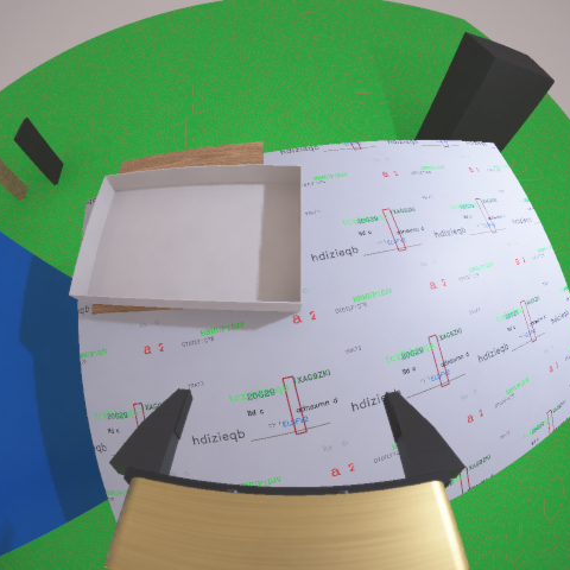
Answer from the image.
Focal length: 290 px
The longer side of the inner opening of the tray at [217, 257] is 14.2 inches.
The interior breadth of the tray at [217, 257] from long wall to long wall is 9.0 inches.
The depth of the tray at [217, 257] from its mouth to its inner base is 1.8 inches.
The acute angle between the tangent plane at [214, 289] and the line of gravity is 90 deg.
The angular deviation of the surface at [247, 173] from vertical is 0 deg.
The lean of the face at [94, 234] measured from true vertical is 1 deg.
